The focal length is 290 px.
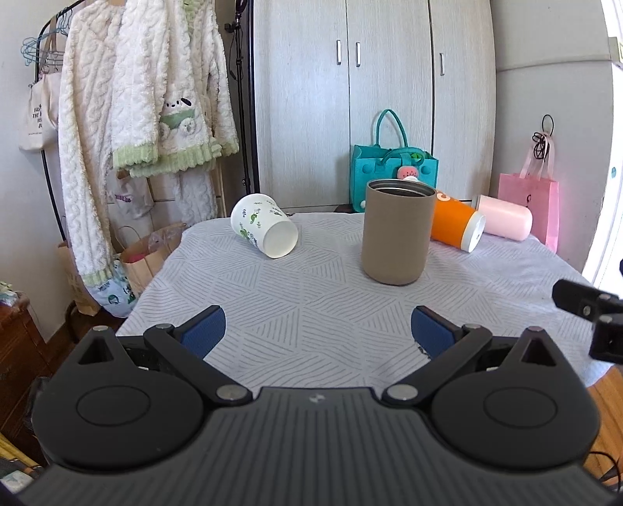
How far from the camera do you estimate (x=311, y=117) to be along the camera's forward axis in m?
1.001

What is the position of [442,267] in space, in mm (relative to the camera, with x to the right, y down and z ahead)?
(160, 35, 339)

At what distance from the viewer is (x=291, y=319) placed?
0.264 meters

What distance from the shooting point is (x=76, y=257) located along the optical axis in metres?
0.656

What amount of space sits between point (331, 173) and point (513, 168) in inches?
32.05

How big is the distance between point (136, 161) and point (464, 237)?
0.664 meters

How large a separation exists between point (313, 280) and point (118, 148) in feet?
1.886

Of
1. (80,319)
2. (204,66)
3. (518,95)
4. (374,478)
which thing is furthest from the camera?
(80,319)

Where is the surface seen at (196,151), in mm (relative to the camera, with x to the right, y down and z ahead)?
(-321, -236, 714)

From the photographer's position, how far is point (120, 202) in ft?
3.573

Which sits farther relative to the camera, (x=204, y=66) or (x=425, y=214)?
(x=204, y=66)

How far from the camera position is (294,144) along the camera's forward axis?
40.78 inches

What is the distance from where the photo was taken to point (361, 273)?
0.338m

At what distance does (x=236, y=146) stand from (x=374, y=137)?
516 mm

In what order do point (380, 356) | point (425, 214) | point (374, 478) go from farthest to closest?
point (425, 214) > point (380, 356) > point (374, 478)

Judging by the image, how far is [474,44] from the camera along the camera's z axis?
0.912 m

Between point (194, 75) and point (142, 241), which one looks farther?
point (142, 241)

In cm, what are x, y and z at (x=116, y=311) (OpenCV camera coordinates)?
(-83.7, 30.4, 98.8)

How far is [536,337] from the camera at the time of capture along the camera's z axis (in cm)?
7.2

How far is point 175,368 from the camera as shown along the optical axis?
0.067 m

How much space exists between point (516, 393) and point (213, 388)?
0.240ft

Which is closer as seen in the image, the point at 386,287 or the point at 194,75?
the point at 386,287

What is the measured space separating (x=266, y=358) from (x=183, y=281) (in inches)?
6.18
